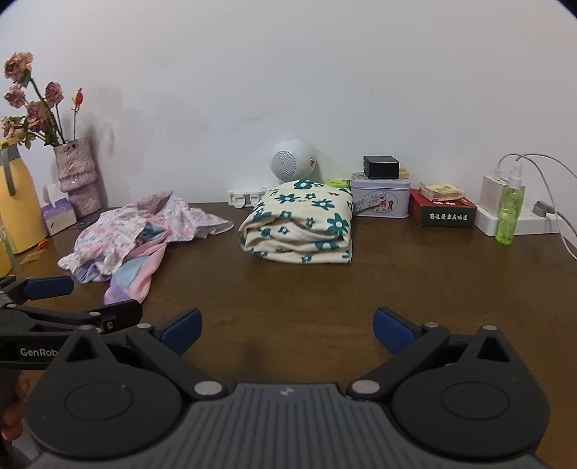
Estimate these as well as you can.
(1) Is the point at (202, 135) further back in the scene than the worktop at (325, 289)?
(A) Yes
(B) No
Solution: (A)
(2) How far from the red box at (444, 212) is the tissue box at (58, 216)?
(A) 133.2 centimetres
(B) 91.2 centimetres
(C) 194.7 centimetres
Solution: (B)
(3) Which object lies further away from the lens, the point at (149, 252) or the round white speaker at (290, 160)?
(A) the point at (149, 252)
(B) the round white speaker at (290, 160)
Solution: (B)
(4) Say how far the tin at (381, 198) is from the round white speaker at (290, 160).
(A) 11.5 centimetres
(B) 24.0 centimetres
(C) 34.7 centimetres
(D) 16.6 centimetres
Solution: (D)
